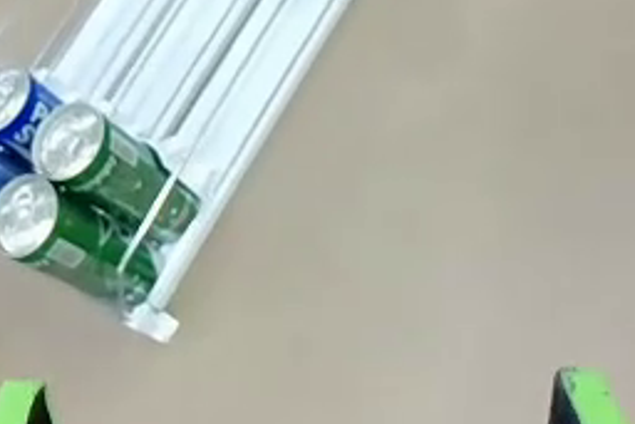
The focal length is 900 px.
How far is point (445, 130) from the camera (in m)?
0.606
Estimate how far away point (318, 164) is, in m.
0.628
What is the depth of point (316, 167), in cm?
62.7
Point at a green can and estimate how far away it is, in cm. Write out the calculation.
Position in the image: (83, 152)
Edge pixels: (96, 204), (138, 140)
Apparent size = sqrt((138 - 96)^2 + (204 - 140)^2) = 77 px
Actual size: about 4.8 cm
Depth = focal length * actual size / apparent size = 900 * 4.8 / 77 = 56.1 cm
